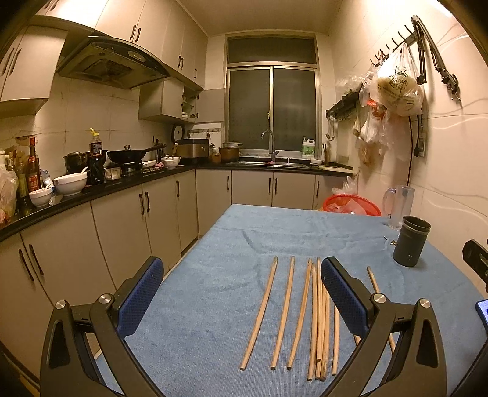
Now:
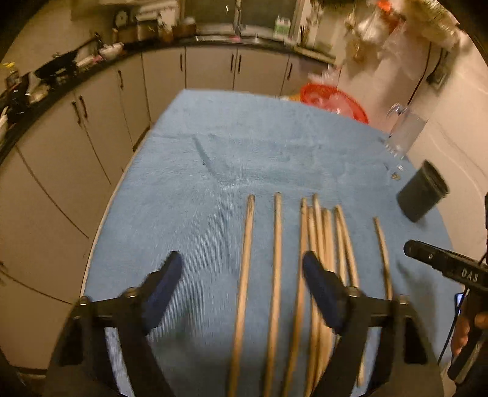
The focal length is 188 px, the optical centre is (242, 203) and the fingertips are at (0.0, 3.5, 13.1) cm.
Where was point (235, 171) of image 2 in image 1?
[267, 248]
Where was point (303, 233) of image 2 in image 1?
[308, 275]
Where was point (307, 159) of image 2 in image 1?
[317, 242]
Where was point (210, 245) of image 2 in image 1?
[248, 278]
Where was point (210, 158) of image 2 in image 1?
[252, 241]
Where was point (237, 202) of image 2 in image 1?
[267, 261]
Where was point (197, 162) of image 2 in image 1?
[243, 242]
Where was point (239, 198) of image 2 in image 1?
[269, 259]
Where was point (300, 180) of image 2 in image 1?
[310, 253]
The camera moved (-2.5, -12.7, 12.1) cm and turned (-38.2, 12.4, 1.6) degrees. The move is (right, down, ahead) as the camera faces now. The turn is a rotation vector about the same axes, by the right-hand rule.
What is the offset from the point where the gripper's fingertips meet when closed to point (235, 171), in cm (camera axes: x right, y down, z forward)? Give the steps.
In image 1: (267, 248)
Lens distortion: small
Without the rotation = (267, 248) rotated by (38.2, -12.4, -1.6) degrees = (224, 116)
Disparity in y = 116 - 171 = -55 px
Pixels from centre = 116 - 203 = -87 px
Depth = (focal length · move down - pixels from centre · move ahead) / disparity = (188 · (-12.7) - (-87) · 12.1) / (-55) = (-2387.6 - (-1052.7)) / (-55) = -1334.9 / (-55) = 24.3 cm
Right of the camera = (x - centre x) · depth / focal length = (235 - 242) · 24.3 / 188 = -0.9 cm
Down from the camera = (y - centre y) · depth / focal length = (171 - 203) · 24.3 / 188 = -4.1 cm
From the fingertips = (right, down, depth) - fingertips = (-0.9, -4.1, 24.3) - (0.0, 3.5, 13.1) = (-0.9, -7.6, 11.2) cm
Would the fingertips close on that exact spot? no
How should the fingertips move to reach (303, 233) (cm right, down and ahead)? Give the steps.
In image 1: (308, 275)
Lens distortion: too large to triangulate
Estimated depth ≈ 20.0 cm
Right of the camera ≈ 6.8 cm
Down from the camera ≈ 3.3 cm
From the fingertips = (right, down, depth) - fingertips = (6.8, 3.3, 20.0) - (0.0, 3.5, 13.1) = (6.8, -0.2, 6.9) cm
Would the fingertips close on that exact spot? no
